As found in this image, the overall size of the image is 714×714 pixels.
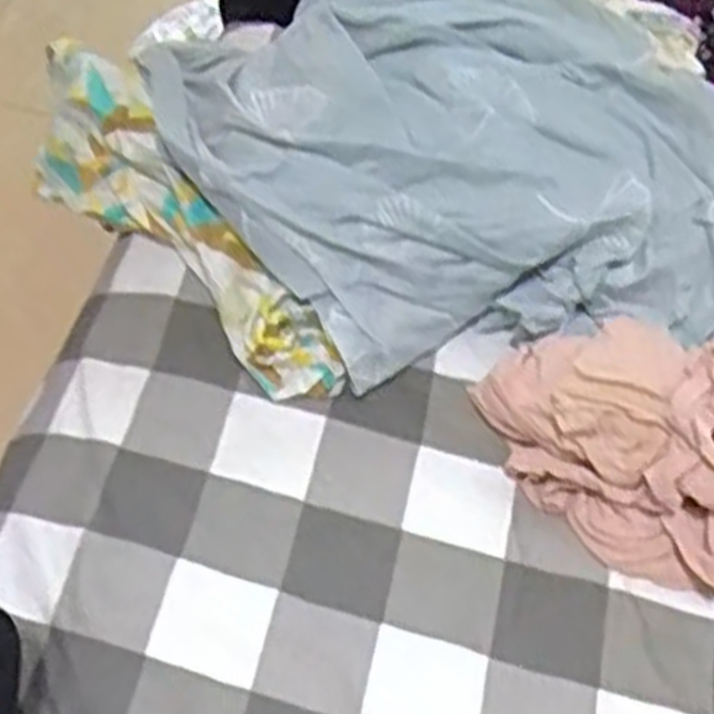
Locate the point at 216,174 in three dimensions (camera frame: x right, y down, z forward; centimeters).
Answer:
(-9.0, -11.7, 67.6)

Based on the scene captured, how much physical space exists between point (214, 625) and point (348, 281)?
227 millimetres

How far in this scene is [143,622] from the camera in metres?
0.595

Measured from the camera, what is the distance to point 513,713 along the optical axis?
22.92 inches

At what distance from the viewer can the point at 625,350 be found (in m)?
0.635

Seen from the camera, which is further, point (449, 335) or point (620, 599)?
point (449, 335)

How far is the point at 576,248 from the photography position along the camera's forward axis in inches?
26.87

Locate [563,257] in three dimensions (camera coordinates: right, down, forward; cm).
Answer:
(13.0, -6.3, 68.4)

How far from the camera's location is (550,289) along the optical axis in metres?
0.690

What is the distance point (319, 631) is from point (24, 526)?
0.191 m

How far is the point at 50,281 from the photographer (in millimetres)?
1396

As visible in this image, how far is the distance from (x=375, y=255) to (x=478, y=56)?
0.147 m

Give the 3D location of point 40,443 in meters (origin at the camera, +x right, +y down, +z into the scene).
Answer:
(-0.205, 0.056, 0.685)

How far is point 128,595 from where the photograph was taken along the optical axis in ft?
1.982

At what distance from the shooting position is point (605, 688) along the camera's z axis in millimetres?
592

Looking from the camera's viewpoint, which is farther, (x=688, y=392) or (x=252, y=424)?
(x=252, y=424)

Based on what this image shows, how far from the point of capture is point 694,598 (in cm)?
61.9

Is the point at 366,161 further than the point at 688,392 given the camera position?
Yes

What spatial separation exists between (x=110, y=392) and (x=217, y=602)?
6.40 inches

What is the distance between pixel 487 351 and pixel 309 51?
23.1 cm

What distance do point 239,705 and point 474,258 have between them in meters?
0.306
